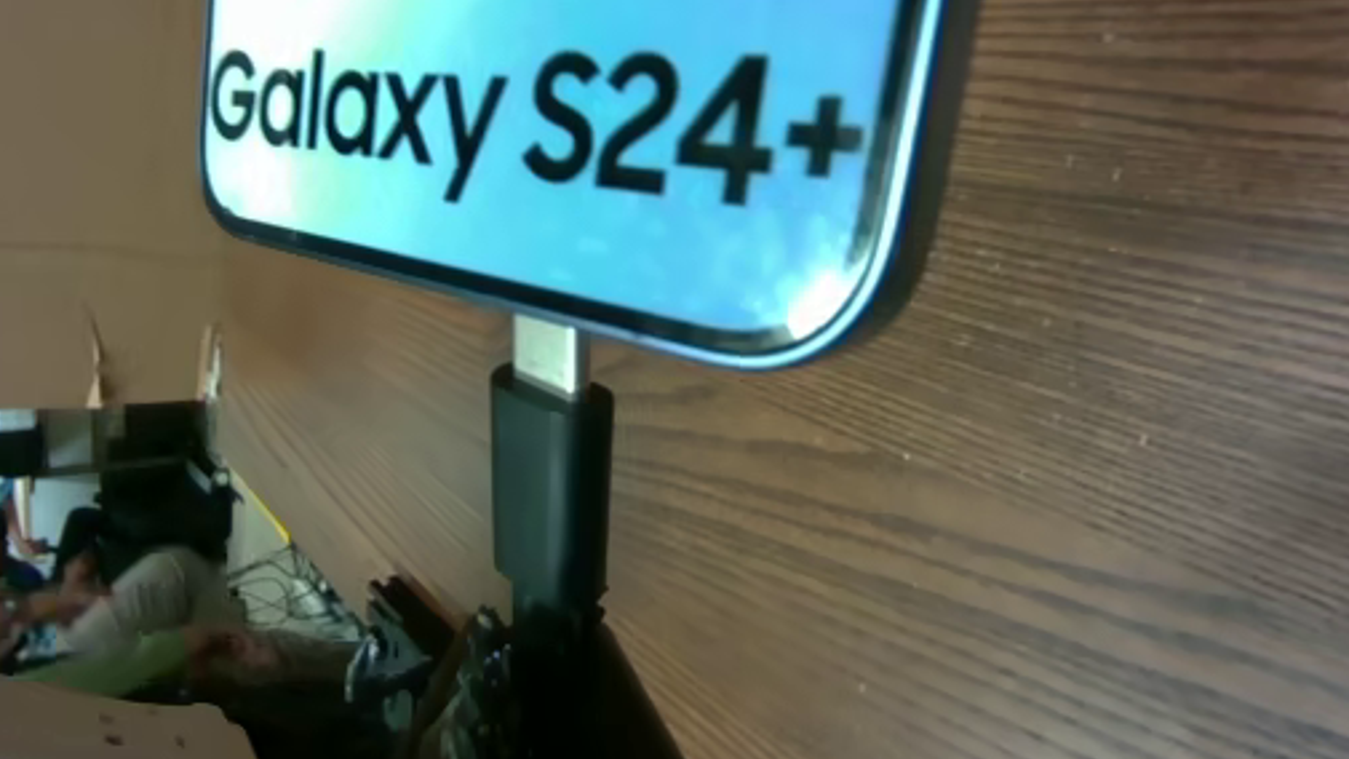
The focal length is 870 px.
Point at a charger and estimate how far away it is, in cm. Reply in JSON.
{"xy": [548, 471], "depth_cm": 8.6}
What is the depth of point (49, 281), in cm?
76.7
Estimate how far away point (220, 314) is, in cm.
85.9
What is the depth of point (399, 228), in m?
0.072
